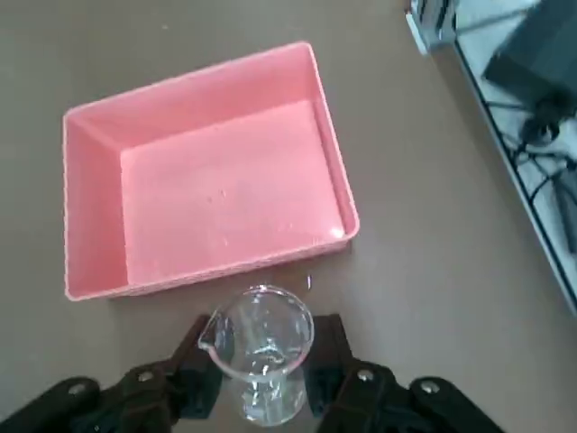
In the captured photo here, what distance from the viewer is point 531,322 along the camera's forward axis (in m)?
0.39

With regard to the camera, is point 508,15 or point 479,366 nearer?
point 479,366

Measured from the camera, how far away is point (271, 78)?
443 mm

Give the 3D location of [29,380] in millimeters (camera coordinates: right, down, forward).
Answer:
(-348, 213, 460)

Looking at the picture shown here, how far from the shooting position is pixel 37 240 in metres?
0.51

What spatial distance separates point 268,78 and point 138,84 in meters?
0.25

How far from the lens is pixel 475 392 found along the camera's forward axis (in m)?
0.38

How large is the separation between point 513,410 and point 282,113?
0.46 m

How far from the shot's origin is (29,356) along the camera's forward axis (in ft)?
1.54

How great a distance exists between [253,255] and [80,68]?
454 millimetres

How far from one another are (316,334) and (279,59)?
37.2cm

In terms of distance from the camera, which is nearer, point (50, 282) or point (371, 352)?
point (371, 352)

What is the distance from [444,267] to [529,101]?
0.24m

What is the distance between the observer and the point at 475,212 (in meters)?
0.43

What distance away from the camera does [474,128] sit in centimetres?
45.5

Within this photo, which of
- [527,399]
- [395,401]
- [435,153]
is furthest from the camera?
[435,153]

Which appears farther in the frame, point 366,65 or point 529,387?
point 366,65

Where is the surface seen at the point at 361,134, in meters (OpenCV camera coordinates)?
(0.095, -0.117, 0.477)

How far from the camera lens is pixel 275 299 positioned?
0.14m

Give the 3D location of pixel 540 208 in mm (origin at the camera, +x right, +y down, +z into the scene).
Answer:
(301, -14, 418)

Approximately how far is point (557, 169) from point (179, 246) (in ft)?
1.60

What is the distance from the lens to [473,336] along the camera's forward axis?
0.39 metres

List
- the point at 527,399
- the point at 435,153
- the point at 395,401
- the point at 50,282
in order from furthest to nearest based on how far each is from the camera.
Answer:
the point at 50,282 → the point at 435,153 → the point at 527,399 → the point at 395,401
